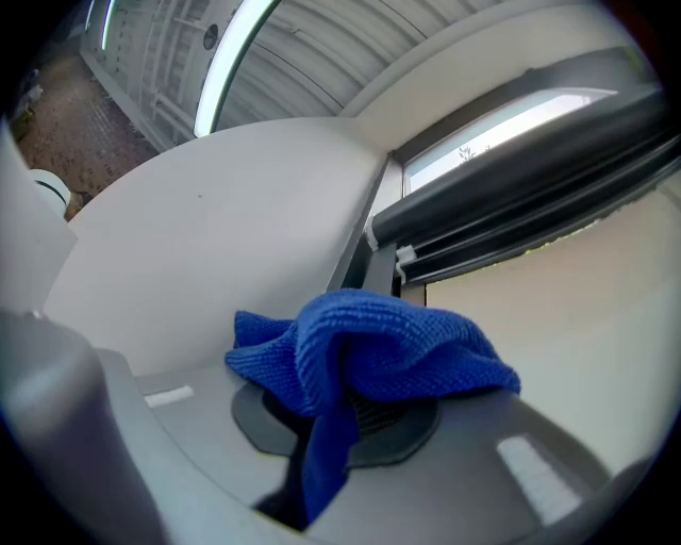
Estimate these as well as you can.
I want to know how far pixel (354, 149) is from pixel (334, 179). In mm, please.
267 millimeters
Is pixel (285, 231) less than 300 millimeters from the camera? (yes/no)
Yes
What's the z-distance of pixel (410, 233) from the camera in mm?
159 millimeters
